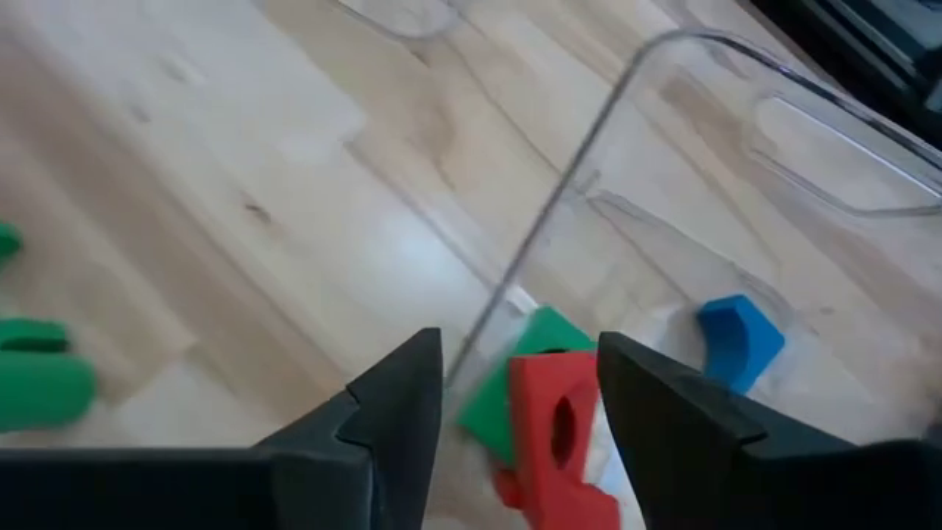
tool tip to the curved blue block at <744, 337>, distance please
Measure in centimetres. 15.4
tool tip to the green cylinder at <47, 382>, distance please
Measure in centimetres. 19.5
tool tip to the red block at <554, 383>, distance please
Measure in centimetres. 6.9
tool tip to the green block at <551, 333>, distance please
Measure in centimetres. 9.4
